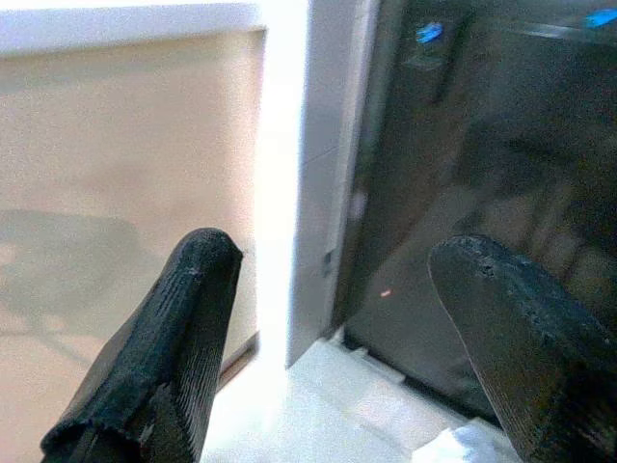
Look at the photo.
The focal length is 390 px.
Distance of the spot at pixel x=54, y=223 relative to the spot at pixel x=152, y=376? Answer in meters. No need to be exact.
roughly 0.45 m

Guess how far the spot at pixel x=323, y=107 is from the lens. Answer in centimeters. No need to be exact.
About 60 cm.

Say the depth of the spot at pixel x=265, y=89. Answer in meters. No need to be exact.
I'd estimate 0.57 m.

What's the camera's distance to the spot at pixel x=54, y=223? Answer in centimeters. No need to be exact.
43 cm from the camera.

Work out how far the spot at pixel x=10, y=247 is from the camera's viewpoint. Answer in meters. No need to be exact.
It's about 0.40 m away.

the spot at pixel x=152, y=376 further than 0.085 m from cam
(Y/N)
N

